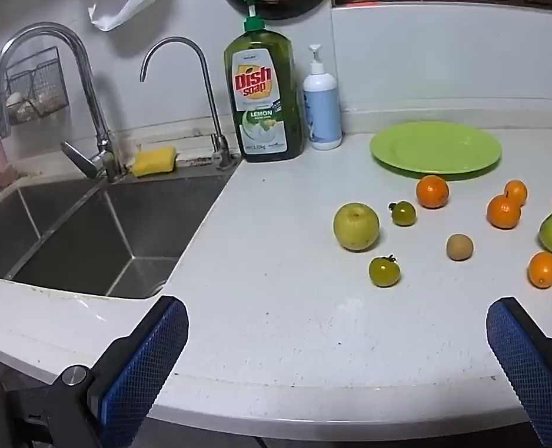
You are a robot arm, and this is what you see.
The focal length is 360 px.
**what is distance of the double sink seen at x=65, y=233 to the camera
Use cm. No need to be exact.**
Approximately 63 centimeters.

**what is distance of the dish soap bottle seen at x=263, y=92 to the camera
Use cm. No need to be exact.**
Approximately 56 centimeters.

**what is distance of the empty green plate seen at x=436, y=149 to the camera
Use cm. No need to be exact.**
Approximately 55 centimeters.

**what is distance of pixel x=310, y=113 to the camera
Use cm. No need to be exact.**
Approximately 60 centimeters.

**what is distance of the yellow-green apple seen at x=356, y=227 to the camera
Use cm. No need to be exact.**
Approximately 36 centimeters.

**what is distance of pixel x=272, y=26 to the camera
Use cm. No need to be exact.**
Approximately 61 centimeters.

